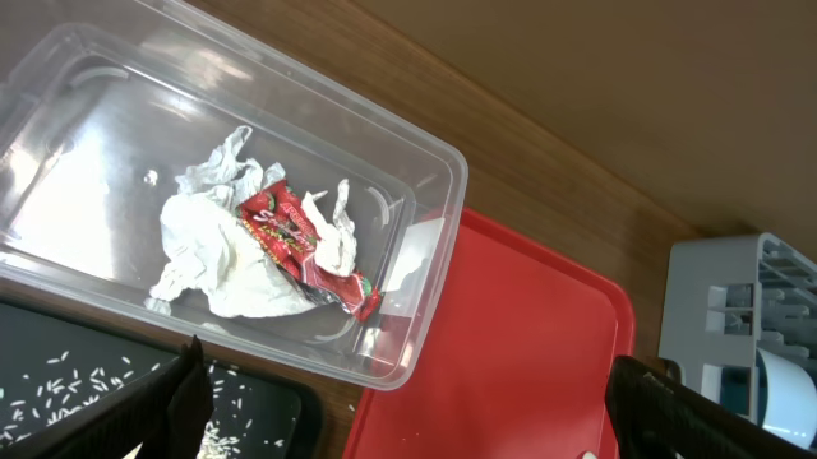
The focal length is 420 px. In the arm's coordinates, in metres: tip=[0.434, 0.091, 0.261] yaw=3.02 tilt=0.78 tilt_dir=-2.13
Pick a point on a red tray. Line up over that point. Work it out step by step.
Red tray: pixel (501, 397)
Going straight down, the gripper lands at: (278, 340)
Offset right in the picture ~ 0.218 m
Offset up in the picture ~ -0.055 m
Picture right, in the arm's axes = (cos(yaw), sin(yaw)) = (cos(3.02), sin(3.02)) = (-0.993, 0.121)
Picture up, in the arm's axes = (-sin(yaw), cos(yaw)) = (-0.121, -0.993)
Move = offset right * picture right + offset up * picture up = 0.218 * (-0.993, 0.121) + (-0.055) * (-0.121, -0.993) = (-0.210, 0.081) m
Target = tip + move = (0.434, 0.091) + (-0.210, 0.081) = (0.224, 0.172) m
Length of the move = sqrt((-0.210)**2 + 0.081**2) = 0.225 m
Lined up to begin with (within 0.02 m)? 0.225 >= 0.02, so no
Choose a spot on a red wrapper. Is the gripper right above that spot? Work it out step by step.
Red wrapper: pixel (271, 214)
Going straight down, the gripper lands at: (278, 340)
Offset right in the picture ~ -0.015 m
Offset up in the picture ~ 0.099 m
Picture right, in the arm's axes = (cos(yaw), sin(yaw)) = (cos(3.02), sin(3.02)) = (-0.993, 0.121)
Picture up, in the arm's axes = (-sin(yaw), cos(yaw)) = (-0.121, -0.993)
Move = offset right * picture right + offset up * picture up = -0.015 * (-0.993, 0.121) + 0.099 * (-0.121, -0.993) = (0.003, -0.100) m
Target = tip + move = (0.434, 0.091) + (0.003, -0.100) = (0.437, -0.009) m
Length of the move = sqrt(0.003**2 + (-0.100)**2) = 0.100 m
Lined up (within 0.02 m)? 0.100 >= 0.02, so no
